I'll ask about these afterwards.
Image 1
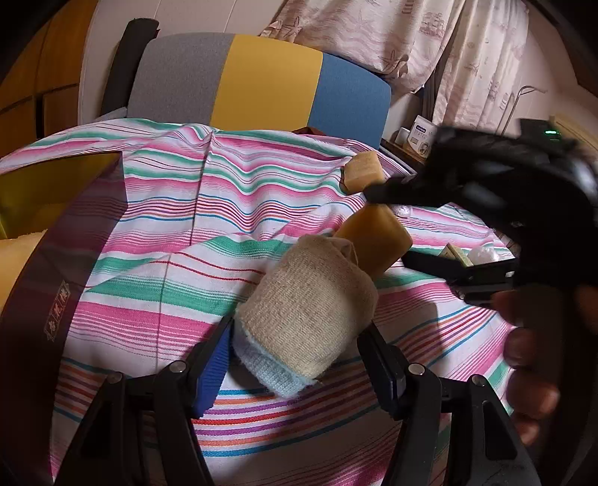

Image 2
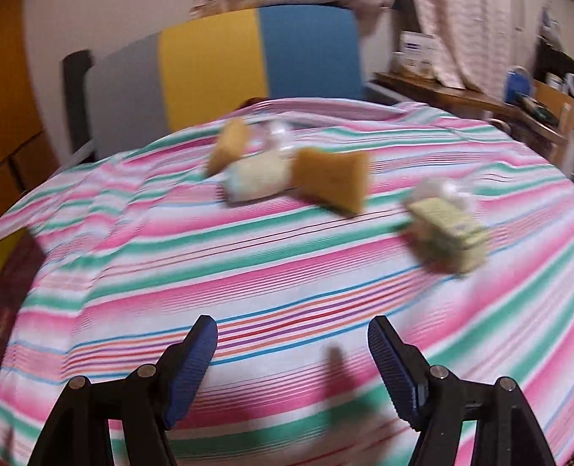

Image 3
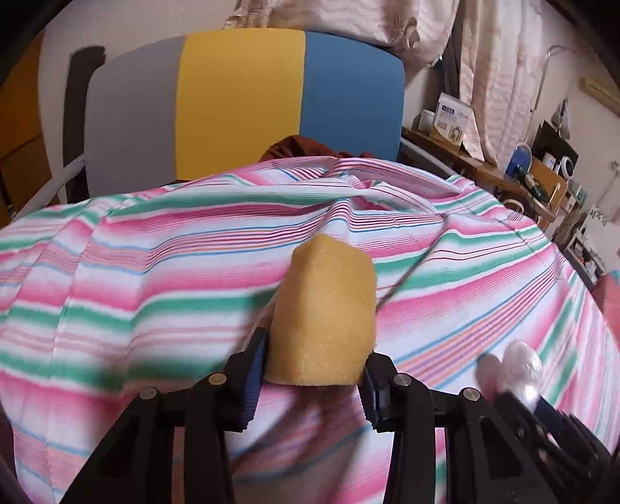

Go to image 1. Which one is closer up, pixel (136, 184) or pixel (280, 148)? Pixel (136, 184) is closer to the camera.
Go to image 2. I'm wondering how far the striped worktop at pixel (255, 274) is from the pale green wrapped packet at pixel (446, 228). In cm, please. My estimate is 15.4cm.
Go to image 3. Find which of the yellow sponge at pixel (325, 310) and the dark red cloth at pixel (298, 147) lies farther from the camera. The dark red cloth is farther.
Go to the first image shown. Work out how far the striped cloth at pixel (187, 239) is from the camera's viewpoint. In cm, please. It's roughly 15.1cm from the lens.
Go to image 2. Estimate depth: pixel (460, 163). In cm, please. Pixel (460, 163) sits about 33.2cm away.
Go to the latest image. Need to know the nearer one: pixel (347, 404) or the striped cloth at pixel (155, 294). Pixel (347, 404), I think.
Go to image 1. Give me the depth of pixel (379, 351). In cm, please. About 8.4cm from the camera.
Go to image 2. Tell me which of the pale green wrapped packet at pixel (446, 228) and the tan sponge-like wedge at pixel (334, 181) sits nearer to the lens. The pale green wrapped packet is in front.
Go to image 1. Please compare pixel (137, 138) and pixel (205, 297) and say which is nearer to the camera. Pixel (205, 297) is the nearer one.
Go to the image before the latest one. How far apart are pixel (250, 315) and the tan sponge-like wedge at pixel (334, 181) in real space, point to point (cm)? I'd say 14.6cm.
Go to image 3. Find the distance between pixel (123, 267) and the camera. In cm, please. Roughly 16.0cm.
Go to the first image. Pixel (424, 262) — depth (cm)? Around 16.2cm.
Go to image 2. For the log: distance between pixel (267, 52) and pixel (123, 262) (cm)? approx 88.0cm
